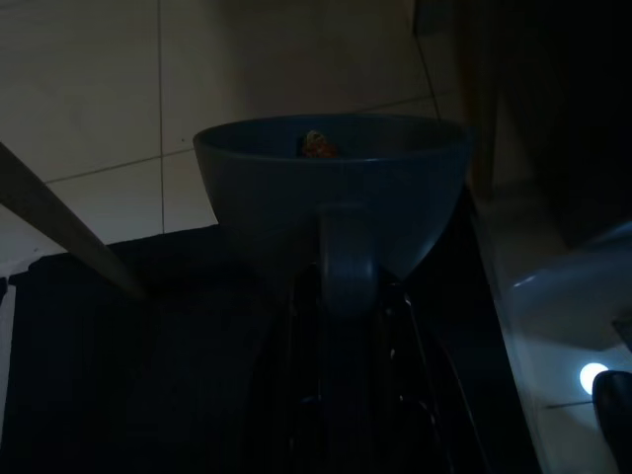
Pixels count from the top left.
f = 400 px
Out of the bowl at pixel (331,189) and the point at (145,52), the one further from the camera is the point at (145,52).
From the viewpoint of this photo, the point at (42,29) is 0.927 m away.
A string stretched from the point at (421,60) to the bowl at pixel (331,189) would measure 0.812 m.
